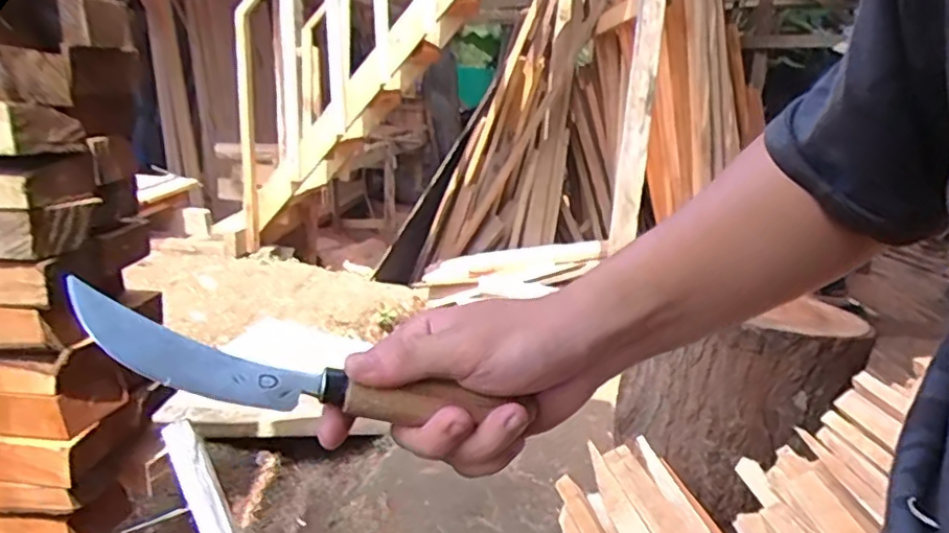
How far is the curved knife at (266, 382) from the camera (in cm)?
27.6
